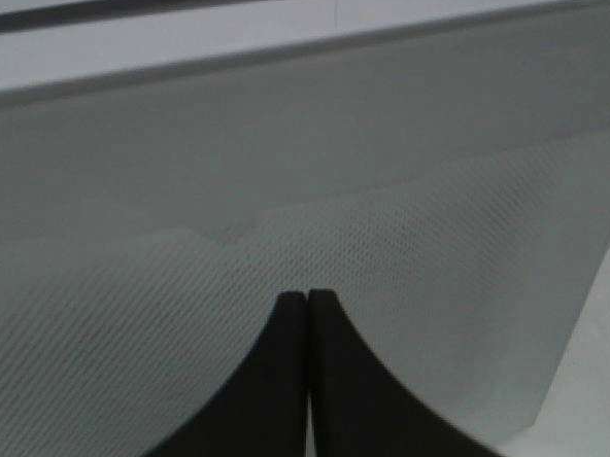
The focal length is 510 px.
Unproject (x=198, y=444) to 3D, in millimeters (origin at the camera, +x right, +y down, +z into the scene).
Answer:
(-13, 27, 66)

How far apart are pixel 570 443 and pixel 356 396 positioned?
11.71 inches

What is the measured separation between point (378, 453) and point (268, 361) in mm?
30

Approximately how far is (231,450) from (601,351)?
1.202ft

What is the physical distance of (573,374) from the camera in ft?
1.124

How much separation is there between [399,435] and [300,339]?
0.111 ft

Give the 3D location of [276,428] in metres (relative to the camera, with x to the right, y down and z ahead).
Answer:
(-0.004, 0.026, 0.069)

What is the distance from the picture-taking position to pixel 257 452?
63 millimetres

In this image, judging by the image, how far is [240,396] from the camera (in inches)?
3.06

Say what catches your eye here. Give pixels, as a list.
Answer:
- dotted door window [443, 246]

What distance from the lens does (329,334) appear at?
0.315 ft

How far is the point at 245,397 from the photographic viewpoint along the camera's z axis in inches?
3.04

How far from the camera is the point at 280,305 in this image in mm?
110

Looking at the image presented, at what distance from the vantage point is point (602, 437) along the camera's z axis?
314 mm

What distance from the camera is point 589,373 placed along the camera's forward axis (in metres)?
0.345
